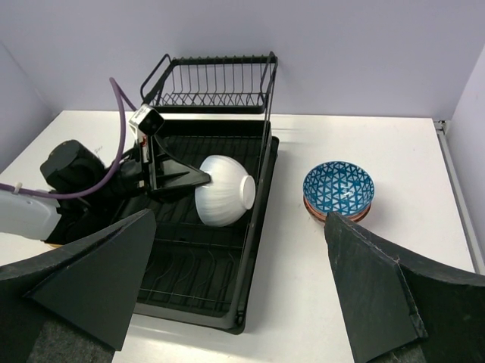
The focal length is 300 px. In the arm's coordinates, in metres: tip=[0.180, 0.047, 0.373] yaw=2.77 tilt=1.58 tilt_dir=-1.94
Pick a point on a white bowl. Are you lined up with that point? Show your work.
White bowl: at (223, 200)
Going straight down, the gripper lands at: (285, 359)
Offset right in the image ≈ -0.073 m
Offset up in the image ≈ 0.194 m
Image right, in the arm's axes = (cos(yaw), sin(yaw)) = (cos(2.77), sin(2.77)) = (-0.932, 0.363)
Image up, in the arm's axes = (-sin(yaw), cos(yaw)) = (-0.363, -0.932)
Move = offset right × image right + offset up × image up = -0.073 × (-0.932, 0.363) + 0.194 × (-0.363, -0.932) = (-0.002, -0.207) m
Goal = tip + move = (0.180, 0.047) + (-0.002, -0.207) = (0.178, -0.160) m
Distance to move = √((-0.002)² + (-0.207)²) = 0.207 m
Lined up (within 0.02 m)? 0.207 ≥ 0.02, so no
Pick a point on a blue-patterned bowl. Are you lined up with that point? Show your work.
Blue-patterned bowl: at (339, 187)
Going straight down, the gripper lands at: (285, 359)
Offset right in the image ≈ 0.120 m
Offset up in the image ≈ 0.272 m
Image right, in the arm's axes = (cos(yaw), sin(yaw)) = (cos(2.77), sin(2.77)) = (-0.932, 0.363)
Image up, in the arm's axes = (-sin(yaw), cos(yaw)) = (-0.363, -0.932)
Move = offset right × image right + offset up × image up = 0.120 × (-0.932, 0.363) + 0.272 × (-0.363, -0.932) = (-0.211, -0.210) m
Goal = tip + move = (0.180, 0.047) + (-0.211, -0.210) = (-0.031, -0.163) m
Distance to move = √((-0.211)² + (-0.210)²) = 0.298 m
Lined up (within 0.02 m)? 0.298 ≥ 0.02, so no
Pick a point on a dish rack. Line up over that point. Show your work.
Dish rack: at (198, 277)
Going straight down, the gripper lands at: (285, 359)
Offset right in the image ≈ -0.136 m
Offset up in the image ≈ 0.118 m
Image right, in the arm's axes = (cos(yaw), sin(yaw)) = (cos(2.77), sin(2.77)) = (-0.932, 0.363)
Image up, in the arm's axes = (-sin(yaw), cos(yaw)) = (-0.363, -0.932)
Move = offset right × image right + offset up × image up = -0.136 × (-0.932, 0.363) + 0.118 × (-0.363, -0.932) = (0.084, -0.159) m
Goal = tip + move = (0.180, 0.047) + (0.084, -0.159) = (0.264, -0.112) m
Distance to move = √(0.084² + (-0.159)²) = 0.180 m
Lined up to begin with (within 0.02 m)? 0.180 ≥ 0.02, so no
